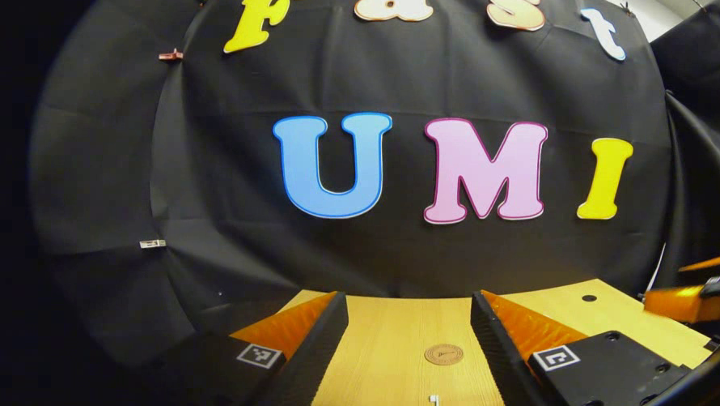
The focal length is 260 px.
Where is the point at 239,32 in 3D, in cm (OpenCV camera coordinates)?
(-47.0, -64.4, 65.2)

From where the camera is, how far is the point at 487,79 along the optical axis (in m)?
0.558

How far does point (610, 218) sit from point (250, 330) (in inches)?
38.03

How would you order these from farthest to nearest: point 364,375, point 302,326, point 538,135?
point 538,135
point 364,375
point 302,326

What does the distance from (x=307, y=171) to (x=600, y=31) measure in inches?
43.93

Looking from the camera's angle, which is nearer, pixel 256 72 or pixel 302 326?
pixel 302 326

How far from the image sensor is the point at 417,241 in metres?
0.673

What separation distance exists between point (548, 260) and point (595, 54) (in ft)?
2.625

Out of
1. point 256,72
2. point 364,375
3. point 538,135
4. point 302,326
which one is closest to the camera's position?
point 302,326

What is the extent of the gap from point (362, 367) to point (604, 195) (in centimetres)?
86.4

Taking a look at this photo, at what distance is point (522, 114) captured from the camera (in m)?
0.555

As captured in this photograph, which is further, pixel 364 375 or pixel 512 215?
pixel 512 215

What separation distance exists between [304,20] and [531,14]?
72.6 centimetres

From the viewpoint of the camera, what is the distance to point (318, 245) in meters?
0.730

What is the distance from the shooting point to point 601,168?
51.1 centimetres

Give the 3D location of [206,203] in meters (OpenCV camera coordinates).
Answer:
(-0.500, 0.015, 0.735)

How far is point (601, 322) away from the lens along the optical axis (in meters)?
0.415

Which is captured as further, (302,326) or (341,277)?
(341,277)

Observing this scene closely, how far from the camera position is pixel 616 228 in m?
0.548

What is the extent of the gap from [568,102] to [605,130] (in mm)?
171

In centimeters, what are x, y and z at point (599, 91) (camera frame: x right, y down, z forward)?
(71.1, -37.5, 46.1)

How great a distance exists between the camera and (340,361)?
496 millimetres

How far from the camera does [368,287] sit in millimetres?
767
